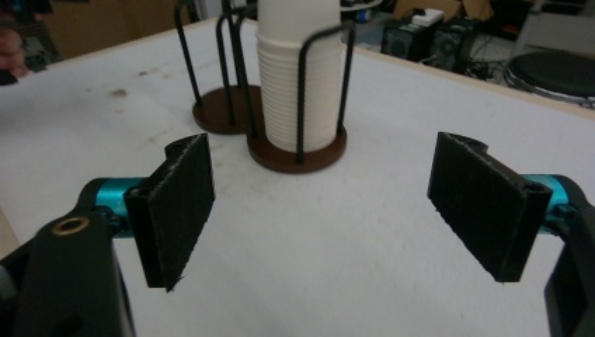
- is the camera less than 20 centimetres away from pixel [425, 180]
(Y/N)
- N.
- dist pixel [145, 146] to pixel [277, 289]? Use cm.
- They're about 22.6 centimetres apart.
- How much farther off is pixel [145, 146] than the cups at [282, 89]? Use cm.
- 7.5 centimetres.
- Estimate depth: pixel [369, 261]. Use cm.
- Its depth is about 22.1 centimetres.
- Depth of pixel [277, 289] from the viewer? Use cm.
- Looks like 20.7 centimetres.
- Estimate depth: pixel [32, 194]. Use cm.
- Looks like 28.3 centimetres.
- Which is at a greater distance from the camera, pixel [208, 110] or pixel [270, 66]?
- It would be pixel [208, 110].
